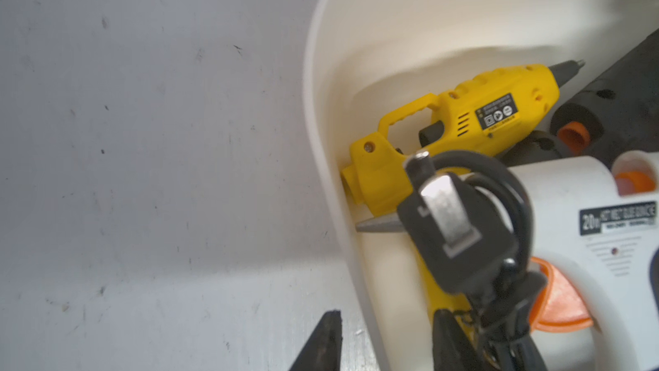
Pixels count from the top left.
Question: lateral delta fingertips to the yellow gun @ (490, 108)
(Unit: mm) Format: JSON Positive means left.
Answer: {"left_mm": -55}

Question: Which way, up or down in its own camera frame, should the end effector shift to point directly at the yellow gun @ (490, 108)? Format: JSON
Answer: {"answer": "up"}

Question: How far in front of the end effector tip, along its axis, is the yellow gun @ (490, 108) in mm? Format: JSON
Answer: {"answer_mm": 55}

